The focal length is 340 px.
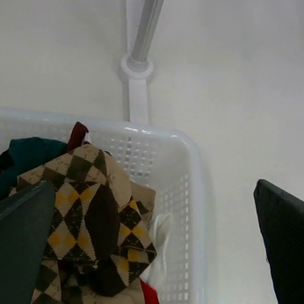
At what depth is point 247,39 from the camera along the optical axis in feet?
2.15

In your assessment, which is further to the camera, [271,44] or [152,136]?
[271,44]

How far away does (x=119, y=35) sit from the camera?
60.8 centimetres

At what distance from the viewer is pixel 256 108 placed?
59.0cm

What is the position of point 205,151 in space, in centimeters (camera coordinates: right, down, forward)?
(8.3, -0.1, 53.7)

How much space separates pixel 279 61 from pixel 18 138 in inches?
19.28

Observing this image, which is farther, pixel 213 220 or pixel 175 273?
pixel 213 220

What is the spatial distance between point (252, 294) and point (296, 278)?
390mm

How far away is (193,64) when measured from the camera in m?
0.61

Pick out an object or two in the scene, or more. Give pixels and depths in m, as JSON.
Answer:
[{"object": "socks", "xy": [153, 197], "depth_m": 0.470}]

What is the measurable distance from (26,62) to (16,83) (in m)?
0.04

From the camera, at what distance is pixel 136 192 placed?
46.3 centimetres

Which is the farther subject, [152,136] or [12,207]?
[152,136]

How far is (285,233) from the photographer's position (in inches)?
4.54

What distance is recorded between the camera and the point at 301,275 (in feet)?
0.34

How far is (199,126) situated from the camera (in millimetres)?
555

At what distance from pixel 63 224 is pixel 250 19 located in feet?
1.83

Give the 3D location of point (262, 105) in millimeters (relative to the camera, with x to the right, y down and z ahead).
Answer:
(191, -82, 595)
